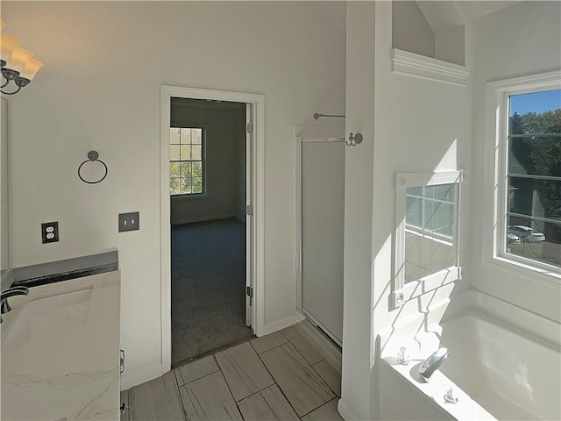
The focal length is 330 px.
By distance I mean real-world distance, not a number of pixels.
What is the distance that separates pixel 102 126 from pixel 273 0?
1678 millimetres

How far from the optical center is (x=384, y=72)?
1.70 metres

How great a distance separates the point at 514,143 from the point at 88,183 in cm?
279

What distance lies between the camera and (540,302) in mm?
2045

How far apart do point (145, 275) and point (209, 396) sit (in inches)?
36.5

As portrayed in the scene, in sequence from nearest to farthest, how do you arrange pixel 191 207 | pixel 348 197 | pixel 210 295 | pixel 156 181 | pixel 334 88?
pixel 348 197, pixel 156 181, pixel 334 88, pixel 210 295, pixel 191 207

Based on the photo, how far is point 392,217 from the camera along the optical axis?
1813mm

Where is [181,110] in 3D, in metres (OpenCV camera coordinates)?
(-1.98, -2.00, 6.47)

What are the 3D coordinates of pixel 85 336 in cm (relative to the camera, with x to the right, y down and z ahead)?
(-72, 46, 120)

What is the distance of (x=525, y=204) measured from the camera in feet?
7.14

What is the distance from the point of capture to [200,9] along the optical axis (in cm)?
230

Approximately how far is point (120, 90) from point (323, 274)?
2.02 meters

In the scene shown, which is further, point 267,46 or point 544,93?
point 267,46

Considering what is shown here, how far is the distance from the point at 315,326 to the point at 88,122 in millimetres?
2325

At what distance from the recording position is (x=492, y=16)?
7.04 feet

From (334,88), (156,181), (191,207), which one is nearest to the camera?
(156,181)

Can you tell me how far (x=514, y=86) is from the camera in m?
2.09

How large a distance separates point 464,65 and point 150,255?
99.0 inches

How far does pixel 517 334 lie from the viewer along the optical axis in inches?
80.4

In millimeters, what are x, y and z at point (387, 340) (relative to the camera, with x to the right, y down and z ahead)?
(610, 739, 1849)

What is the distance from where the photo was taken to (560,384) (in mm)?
1801

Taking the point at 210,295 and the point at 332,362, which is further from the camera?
the point at 210,295

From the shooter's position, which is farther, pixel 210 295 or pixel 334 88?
pixel 210 295
